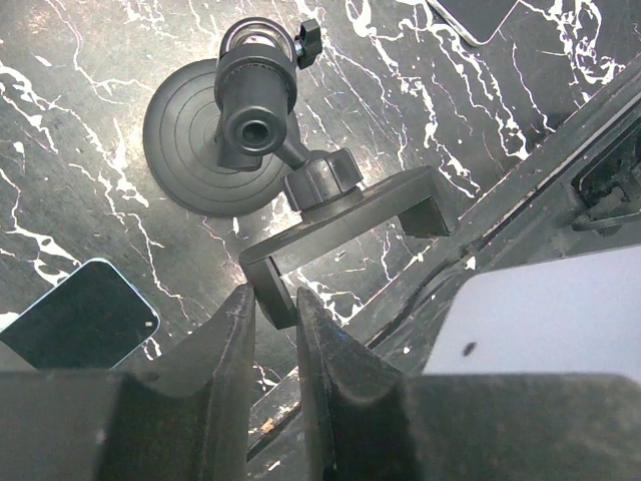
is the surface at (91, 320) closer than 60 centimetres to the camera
yep
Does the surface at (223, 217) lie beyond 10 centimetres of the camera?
yep
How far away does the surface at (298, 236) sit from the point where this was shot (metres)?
It's roughly 0.135 metres from the lens.
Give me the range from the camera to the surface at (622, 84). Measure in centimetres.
I'd say 43.4 centimetres.
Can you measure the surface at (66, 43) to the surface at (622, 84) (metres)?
About 0.480 metres apart.
